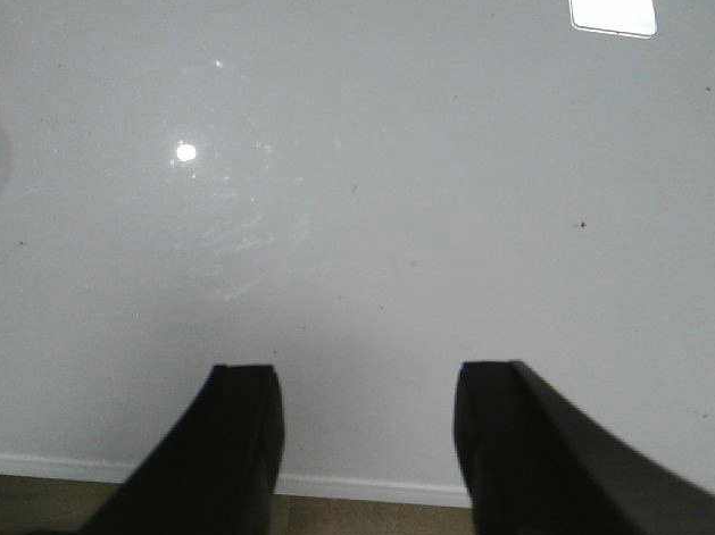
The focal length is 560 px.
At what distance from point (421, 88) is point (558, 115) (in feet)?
0.33

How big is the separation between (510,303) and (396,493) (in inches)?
5.10

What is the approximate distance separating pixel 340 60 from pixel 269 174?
0.10 meters

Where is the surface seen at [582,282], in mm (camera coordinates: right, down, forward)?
(141, 9, 354)

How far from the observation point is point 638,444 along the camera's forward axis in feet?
1.06

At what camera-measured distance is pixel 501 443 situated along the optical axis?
0.290 ft

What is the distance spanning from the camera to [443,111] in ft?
1.28

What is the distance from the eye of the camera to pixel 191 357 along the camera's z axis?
31.7 cm

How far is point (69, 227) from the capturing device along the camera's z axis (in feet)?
1.10

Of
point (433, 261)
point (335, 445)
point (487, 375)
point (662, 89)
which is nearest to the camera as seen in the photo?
point (487, 375)

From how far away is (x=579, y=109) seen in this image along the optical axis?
0.40 meters

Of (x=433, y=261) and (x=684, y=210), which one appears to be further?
(x=684, y=210)

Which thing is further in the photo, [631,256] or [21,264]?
[631,256]

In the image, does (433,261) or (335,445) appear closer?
(335,445)

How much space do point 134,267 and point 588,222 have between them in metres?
0.29

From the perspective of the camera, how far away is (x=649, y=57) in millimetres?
424

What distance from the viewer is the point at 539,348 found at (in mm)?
337

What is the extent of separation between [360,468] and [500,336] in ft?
0.37

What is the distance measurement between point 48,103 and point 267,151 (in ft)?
0.48

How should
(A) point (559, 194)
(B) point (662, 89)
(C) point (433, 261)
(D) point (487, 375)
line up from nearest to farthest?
(D) point (487, 375) → (C) point (433, 261) → (A) point (559, 194) → (B) point (662, 89)

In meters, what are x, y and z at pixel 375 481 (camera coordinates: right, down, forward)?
(0.010, 0.114, 0.303)

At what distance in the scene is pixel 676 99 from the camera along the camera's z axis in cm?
41.2

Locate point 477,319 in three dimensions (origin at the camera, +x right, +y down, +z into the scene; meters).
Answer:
(0.073, 0.032, 0.339)
